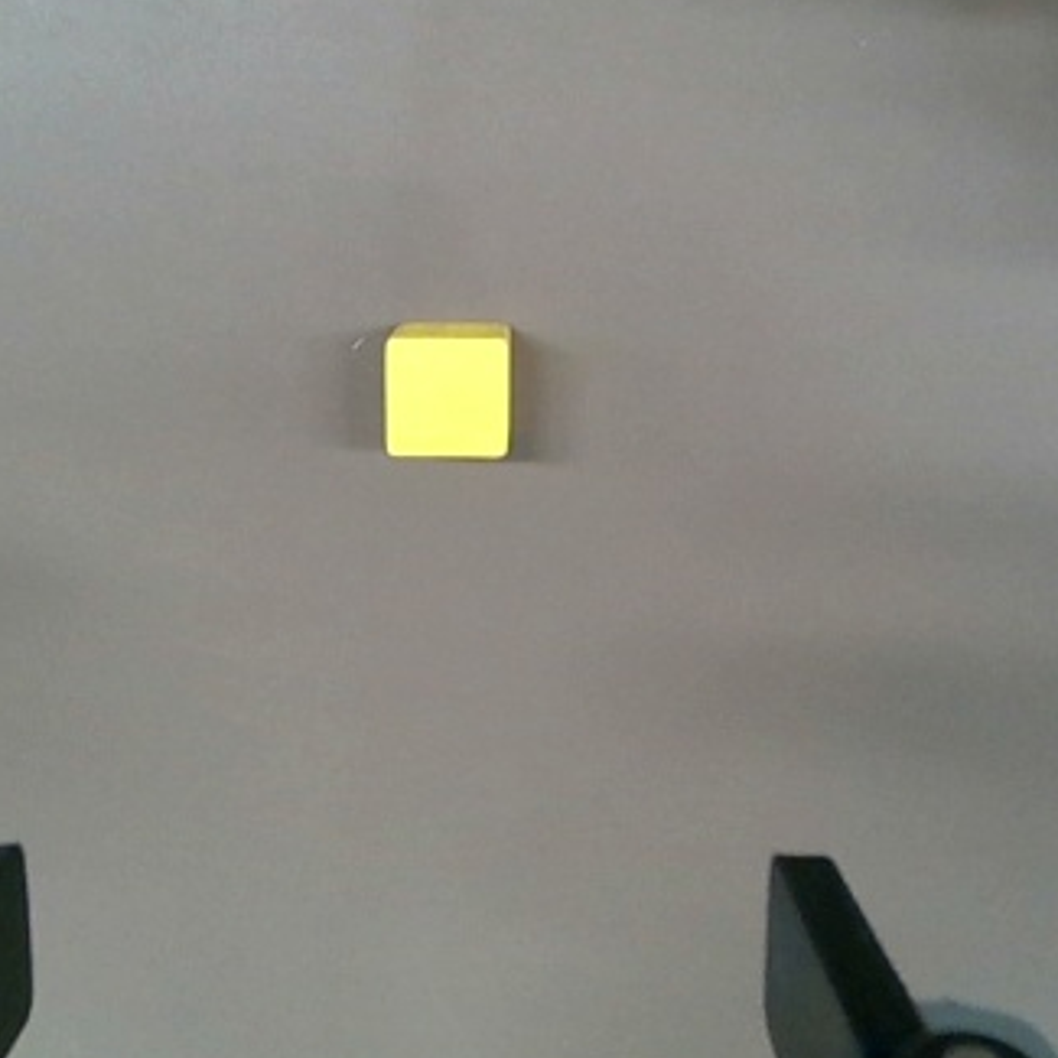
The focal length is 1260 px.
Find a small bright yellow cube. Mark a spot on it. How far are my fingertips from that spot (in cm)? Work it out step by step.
Where the fingertips would meet: pixel (410, 886), depth ≈ 16.4 cm
Small bright yellow cube: pixel (444, 372), depth ≈ 51.0 cm
Ahead = object depth − fingertip depth = 51.0 − 16.4 = 34.6 cm
Right of the fingertips ≈ -0.9 cm
Down from the fingertips ≈ -8.2 cm
Total distance = √(ahead² + right² + down²) = √(34.6² + (-0.9)² + (-8.2)²) = 35.6 cm
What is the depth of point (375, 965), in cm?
62.5
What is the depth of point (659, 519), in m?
0.573
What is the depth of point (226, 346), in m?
0.566
